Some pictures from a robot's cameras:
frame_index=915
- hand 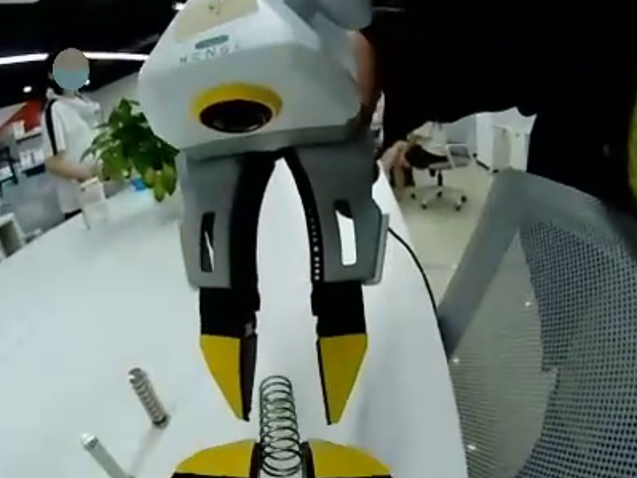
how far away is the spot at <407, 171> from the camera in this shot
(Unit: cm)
~341.3 centimetres.
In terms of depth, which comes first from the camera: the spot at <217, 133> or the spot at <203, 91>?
The spot at <203, 91>.
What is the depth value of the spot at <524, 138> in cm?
~292.2 centimetres.
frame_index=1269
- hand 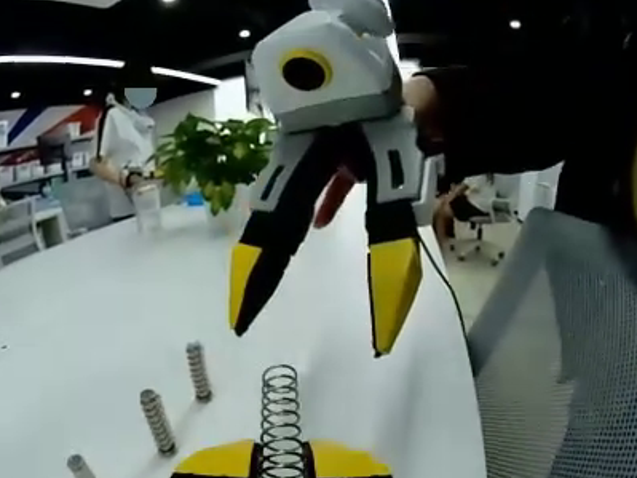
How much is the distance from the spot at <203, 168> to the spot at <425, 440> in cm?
~77.3 centimetres.
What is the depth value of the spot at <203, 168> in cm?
~80.6 centimetres.
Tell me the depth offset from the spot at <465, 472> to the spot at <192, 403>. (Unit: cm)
~7.7 centimetres.
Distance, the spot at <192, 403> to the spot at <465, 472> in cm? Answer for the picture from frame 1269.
~23.1 centimetres.
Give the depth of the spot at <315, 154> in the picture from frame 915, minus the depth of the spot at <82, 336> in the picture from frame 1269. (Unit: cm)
-21.9 centimetres.
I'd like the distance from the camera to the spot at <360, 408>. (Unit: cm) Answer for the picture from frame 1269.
~25.2 centimetres.
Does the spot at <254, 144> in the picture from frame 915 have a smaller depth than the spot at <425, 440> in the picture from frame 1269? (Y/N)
Y.
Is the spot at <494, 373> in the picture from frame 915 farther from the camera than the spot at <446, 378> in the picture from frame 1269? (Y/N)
N.
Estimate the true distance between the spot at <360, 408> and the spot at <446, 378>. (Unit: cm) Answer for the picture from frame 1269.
~9.3 centimetres.
